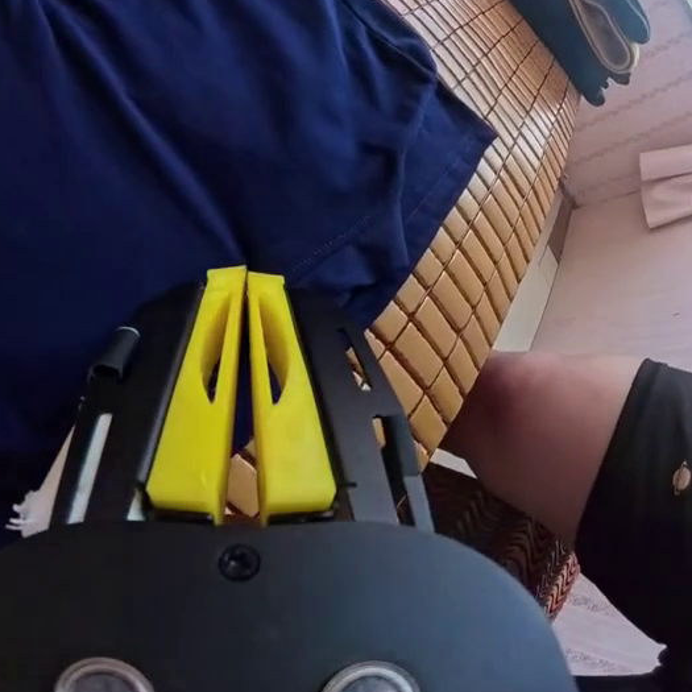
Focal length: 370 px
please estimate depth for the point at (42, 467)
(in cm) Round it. 11 centimetres.
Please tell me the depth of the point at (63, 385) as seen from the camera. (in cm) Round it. 11 centimetres.
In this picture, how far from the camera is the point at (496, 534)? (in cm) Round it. 32 centimetres.
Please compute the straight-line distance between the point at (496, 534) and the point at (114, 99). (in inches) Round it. 17 inches.
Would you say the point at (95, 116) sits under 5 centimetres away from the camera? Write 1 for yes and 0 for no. 0
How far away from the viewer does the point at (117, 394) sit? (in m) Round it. 0.07 metres.
